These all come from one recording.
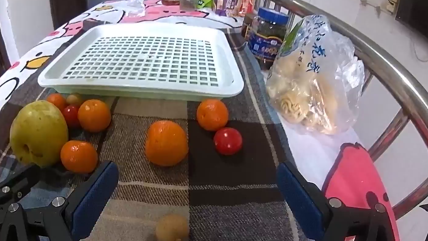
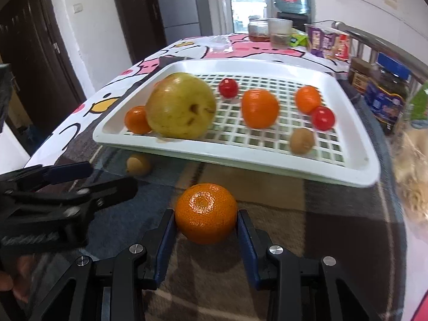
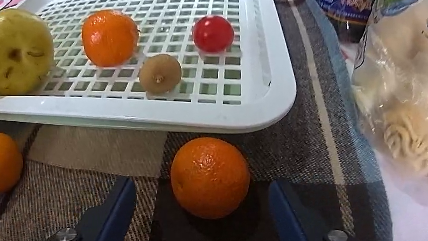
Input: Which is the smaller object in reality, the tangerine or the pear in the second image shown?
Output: The tangerine
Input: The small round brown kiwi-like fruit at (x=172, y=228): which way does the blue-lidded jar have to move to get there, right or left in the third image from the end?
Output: Left
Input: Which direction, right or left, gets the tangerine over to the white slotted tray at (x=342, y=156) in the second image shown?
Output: Right
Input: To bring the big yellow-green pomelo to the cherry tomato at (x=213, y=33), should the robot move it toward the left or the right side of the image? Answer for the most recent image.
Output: Right
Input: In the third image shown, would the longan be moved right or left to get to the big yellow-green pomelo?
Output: Left
